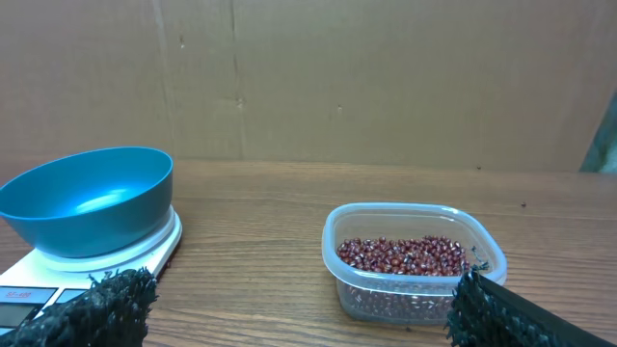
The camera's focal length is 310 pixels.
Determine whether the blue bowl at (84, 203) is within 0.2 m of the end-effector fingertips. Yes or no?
No.

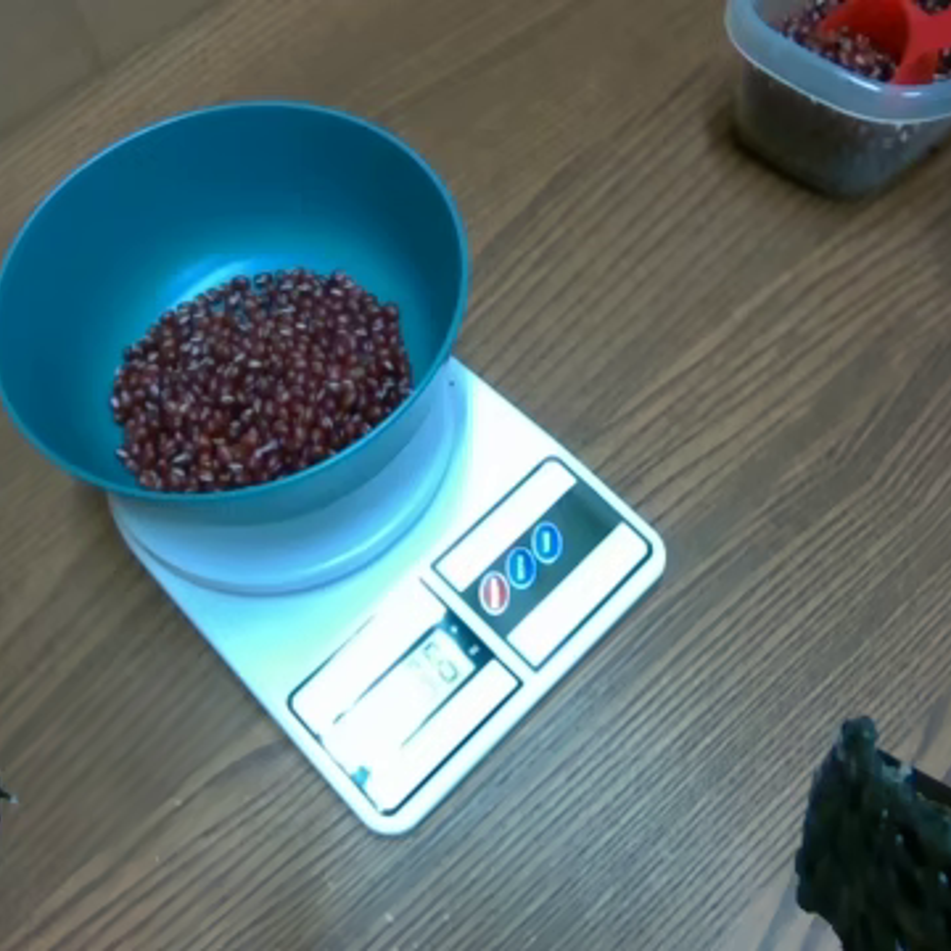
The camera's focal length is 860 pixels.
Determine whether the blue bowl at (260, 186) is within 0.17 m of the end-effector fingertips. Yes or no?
No.

